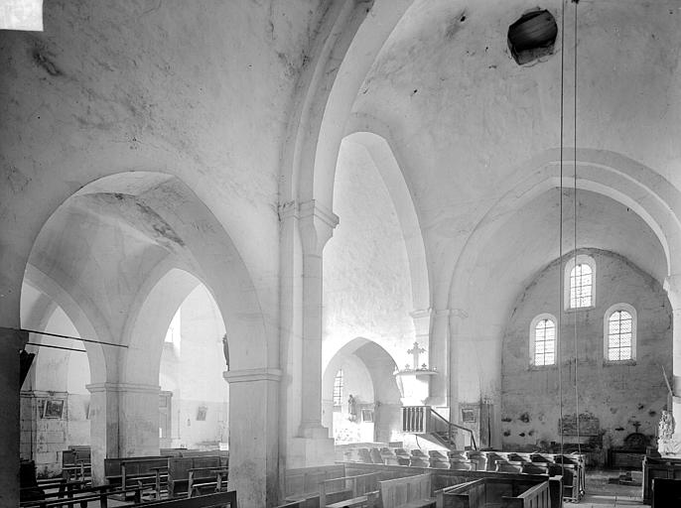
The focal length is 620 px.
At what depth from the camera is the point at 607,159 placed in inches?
493

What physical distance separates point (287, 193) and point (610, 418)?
643 inches

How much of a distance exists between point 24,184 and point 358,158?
9.02 metres

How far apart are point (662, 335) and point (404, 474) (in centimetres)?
1404

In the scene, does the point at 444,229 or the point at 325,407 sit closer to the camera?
the point at 444,229

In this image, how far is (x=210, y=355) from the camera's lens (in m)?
21.9

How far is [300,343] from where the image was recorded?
8.45 metres

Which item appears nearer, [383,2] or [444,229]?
[383,2]

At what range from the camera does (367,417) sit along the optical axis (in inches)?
875

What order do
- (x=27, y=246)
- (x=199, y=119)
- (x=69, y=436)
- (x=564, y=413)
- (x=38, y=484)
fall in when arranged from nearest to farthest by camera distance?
(x=27, y=246), (x=199, y=119), (x=38, y=484), (x=69, y=436), (x=564, y=413)

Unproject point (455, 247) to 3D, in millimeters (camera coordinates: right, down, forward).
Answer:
(2659, -150, 14320)

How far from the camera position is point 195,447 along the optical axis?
68.2 feet

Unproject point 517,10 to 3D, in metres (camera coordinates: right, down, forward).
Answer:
(3.11, -4.27, 10.82)

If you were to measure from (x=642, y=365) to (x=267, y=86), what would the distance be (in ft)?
55.3

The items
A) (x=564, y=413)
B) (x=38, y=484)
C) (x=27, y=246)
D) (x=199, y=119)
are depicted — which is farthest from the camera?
(x=564, y=413)

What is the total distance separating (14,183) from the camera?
209 inches

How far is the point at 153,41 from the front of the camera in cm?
677

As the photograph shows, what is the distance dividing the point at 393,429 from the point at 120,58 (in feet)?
59.1

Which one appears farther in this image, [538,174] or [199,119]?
[538,174]

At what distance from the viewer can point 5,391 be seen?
510 cm

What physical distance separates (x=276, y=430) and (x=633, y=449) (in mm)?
15689

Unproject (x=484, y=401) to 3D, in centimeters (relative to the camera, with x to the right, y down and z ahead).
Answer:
(462, 471, 1973)

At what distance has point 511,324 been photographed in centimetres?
2269
